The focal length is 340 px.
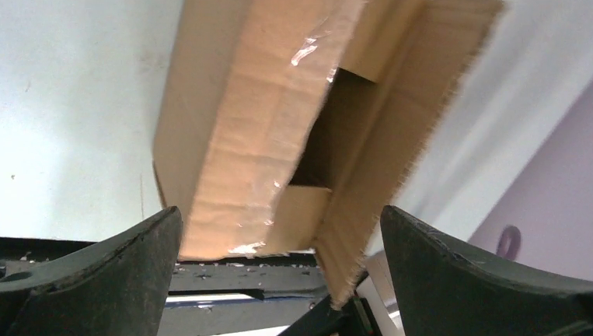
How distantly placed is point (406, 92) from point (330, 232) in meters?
0.10

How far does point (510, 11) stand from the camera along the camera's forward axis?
16.03 inches

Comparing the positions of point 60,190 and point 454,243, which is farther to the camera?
point 60,190

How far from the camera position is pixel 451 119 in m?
0.46

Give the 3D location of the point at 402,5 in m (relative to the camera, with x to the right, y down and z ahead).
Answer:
(0.057, -0.087, 0.181)

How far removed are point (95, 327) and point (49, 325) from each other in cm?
1.7

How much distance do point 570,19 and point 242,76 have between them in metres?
0.56

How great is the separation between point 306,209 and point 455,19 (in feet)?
0.44

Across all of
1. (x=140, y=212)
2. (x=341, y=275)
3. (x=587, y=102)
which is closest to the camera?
(x=341, y=275)

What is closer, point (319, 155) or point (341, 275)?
point (341, 275)

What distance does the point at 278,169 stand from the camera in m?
0.18

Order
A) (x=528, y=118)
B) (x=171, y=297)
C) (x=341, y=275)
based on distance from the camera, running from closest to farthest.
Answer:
(x=341, y=275), (x=171, y=297), (x=528, y=118)

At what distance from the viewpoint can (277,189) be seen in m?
0.18

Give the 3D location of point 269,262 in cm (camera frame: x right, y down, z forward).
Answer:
(-3.4, 11.9, 41.8)

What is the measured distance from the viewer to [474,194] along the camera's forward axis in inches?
24.41

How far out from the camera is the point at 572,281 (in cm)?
6.7

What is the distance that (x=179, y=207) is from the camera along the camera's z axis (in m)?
0.18

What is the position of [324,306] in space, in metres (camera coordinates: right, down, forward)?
(0.021, 0.106, 0.253)

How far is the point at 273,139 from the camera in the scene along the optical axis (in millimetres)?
168

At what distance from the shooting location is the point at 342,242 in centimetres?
20.2

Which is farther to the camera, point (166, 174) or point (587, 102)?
point (587, 102)

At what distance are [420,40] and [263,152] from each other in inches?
4.10

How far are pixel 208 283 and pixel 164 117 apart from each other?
0.721 ft
